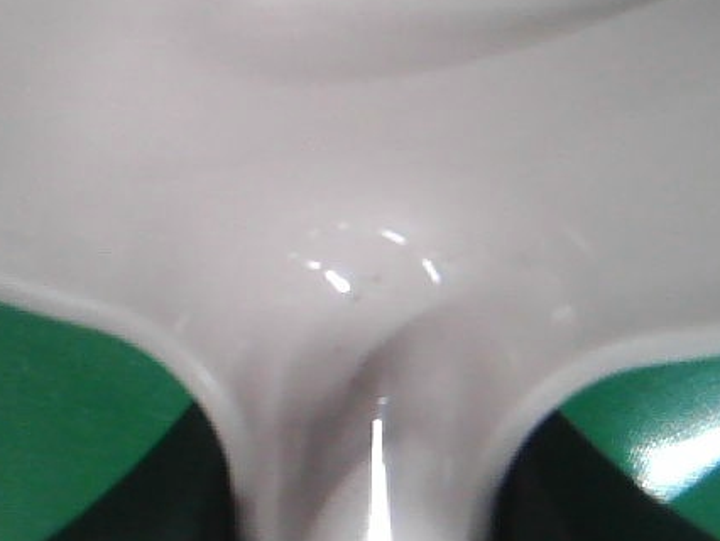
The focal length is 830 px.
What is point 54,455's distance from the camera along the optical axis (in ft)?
0.778

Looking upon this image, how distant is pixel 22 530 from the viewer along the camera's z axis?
0.864 feet

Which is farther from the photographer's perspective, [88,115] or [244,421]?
[88,115]

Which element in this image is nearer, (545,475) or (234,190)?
(545,475)

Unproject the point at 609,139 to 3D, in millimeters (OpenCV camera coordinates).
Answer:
(46, -24, 152)

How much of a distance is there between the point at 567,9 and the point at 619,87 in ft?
0.060

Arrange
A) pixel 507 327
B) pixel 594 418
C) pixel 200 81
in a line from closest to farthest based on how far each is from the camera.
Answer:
pixel 507 327
pixel 200 81
pixel 594 418

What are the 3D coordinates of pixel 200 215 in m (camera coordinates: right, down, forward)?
(-0.029, -0.010, 0.153)

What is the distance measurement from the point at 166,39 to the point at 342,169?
0.038 meters

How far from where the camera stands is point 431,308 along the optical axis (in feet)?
0.391

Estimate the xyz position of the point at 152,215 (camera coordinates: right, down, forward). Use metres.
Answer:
(-0.039, -0.010, 0.155)

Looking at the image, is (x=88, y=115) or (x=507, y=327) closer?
(x=507, y=327)

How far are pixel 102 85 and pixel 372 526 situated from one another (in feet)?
0.298

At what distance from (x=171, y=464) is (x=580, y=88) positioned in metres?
0.096

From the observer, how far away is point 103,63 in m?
0.142

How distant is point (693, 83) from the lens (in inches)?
5.71

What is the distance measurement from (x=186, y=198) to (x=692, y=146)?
0.308ft

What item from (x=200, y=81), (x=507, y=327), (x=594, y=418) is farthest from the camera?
(x=594, y=418)

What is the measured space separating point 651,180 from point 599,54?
0.098 ft

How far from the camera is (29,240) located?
0.169 metres

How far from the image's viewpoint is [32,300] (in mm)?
189

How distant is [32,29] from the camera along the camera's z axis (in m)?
0.139

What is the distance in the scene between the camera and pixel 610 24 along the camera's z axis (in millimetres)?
138
